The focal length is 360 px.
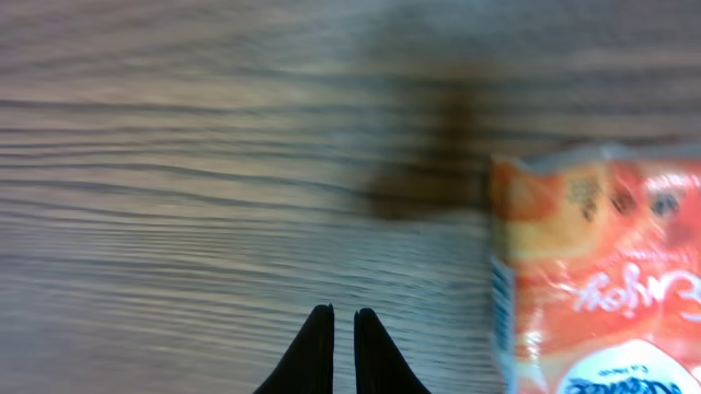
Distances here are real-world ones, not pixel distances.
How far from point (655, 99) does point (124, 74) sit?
160 millimetres

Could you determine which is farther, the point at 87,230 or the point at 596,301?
the point at 87,230

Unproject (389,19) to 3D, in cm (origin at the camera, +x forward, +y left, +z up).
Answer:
(9.9, -1.2, 4.9)

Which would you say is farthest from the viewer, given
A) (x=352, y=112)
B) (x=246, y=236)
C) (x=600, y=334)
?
(x=246, y=236)

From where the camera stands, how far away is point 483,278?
0.12 m

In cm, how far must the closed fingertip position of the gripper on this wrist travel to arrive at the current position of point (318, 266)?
3.7

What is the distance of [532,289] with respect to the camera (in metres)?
0.08

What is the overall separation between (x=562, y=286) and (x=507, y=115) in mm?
48

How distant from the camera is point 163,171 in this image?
0.420ft

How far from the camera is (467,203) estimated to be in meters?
0.11

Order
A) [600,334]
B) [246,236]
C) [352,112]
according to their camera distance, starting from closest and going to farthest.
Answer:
[600,334] < [352,112] < [246,236]

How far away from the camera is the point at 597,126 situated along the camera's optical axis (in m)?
0.10

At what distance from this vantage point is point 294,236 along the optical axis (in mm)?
127

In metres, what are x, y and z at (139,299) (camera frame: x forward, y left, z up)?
(0.151, 0.089, -0.044)

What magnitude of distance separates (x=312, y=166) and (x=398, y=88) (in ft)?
0.12

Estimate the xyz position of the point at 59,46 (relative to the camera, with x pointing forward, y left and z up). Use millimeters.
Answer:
(120, 98, 51)

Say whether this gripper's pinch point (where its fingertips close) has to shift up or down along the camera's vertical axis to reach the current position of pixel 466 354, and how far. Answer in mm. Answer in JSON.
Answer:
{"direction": "down", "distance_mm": 23}

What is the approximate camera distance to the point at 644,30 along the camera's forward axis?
3.50 inches

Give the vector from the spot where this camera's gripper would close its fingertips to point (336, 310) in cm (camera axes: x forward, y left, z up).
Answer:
(3.8, 0.4, -0.8)

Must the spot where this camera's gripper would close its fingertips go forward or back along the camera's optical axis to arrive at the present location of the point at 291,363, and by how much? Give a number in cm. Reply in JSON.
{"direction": "back", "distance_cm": 3.2}

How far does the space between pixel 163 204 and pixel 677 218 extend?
153 mm

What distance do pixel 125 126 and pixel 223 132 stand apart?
0.04 m

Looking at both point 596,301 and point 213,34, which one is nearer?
point 596,301

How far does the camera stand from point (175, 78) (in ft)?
0.38

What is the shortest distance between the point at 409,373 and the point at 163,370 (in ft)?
0.49

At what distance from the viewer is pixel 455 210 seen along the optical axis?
0.11 meters

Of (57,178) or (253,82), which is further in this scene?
(57,178)
